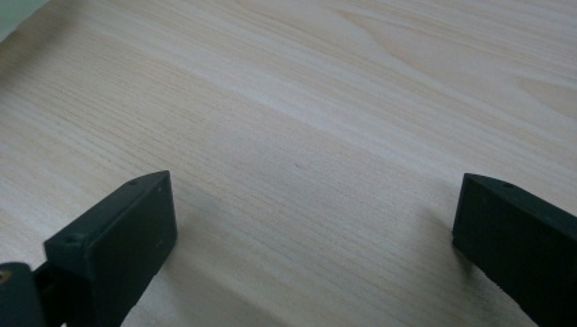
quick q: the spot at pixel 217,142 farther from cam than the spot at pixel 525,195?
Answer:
yes
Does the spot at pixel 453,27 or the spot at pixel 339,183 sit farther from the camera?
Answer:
the spot at pixel 453,27
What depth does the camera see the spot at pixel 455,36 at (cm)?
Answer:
approximately 14.0 cm
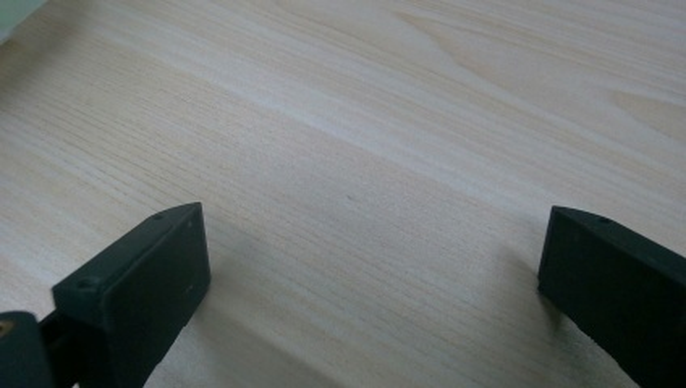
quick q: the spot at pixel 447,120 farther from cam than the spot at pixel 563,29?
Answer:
no
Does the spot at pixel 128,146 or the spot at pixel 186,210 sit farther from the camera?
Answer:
the spot at pixel 128,146
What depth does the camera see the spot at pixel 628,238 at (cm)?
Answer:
approximately 6.4 cm
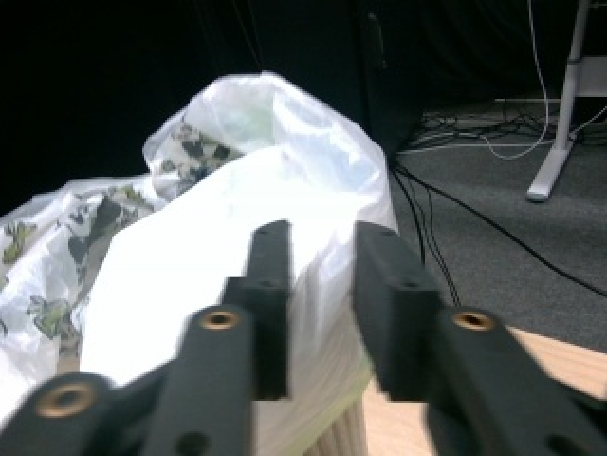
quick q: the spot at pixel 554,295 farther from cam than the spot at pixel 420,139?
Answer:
no
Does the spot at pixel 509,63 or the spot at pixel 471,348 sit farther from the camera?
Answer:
the spot at pixel 509,63
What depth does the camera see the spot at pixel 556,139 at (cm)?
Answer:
approximately 172.5 cm
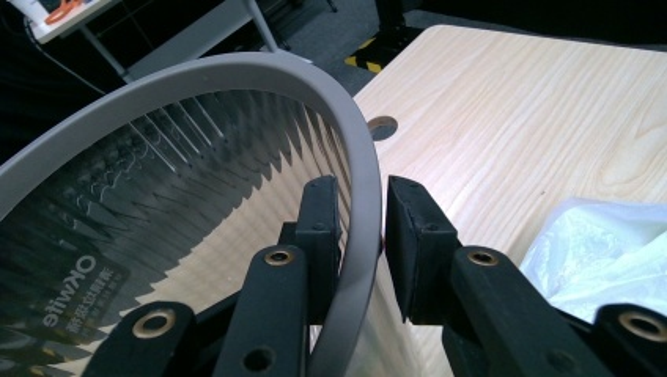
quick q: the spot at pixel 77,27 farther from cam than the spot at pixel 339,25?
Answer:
no
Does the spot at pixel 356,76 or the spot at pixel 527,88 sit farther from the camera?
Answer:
the spot at pixel 356,76
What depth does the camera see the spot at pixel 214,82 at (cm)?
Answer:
approximately 18.6 cm
